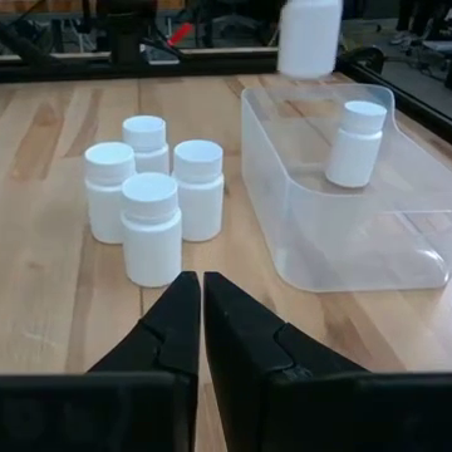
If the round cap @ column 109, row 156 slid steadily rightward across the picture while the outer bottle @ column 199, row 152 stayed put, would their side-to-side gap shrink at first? Yes
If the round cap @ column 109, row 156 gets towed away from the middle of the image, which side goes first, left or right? Left
